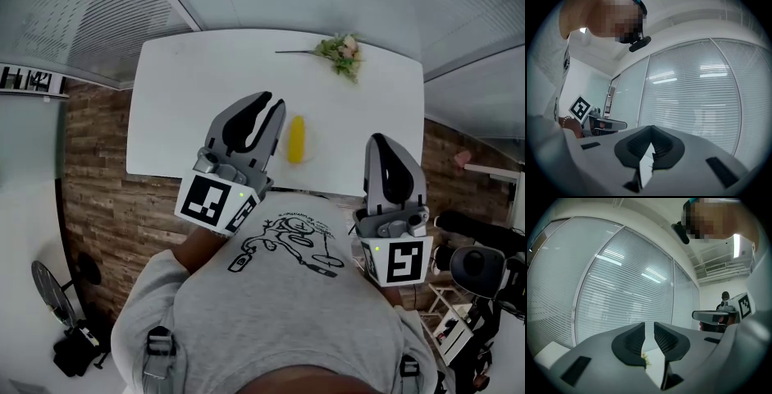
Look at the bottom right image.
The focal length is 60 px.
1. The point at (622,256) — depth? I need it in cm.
Roughly 49cm.
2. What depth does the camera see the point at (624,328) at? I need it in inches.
Roughly 3in.
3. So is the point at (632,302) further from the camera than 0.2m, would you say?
Yes.
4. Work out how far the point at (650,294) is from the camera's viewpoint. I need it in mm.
Roughly 634mm.
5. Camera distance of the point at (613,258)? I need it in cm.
Roughly 44cm.
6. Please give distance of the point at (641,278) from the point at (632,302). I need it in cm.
Roughly 27cm.
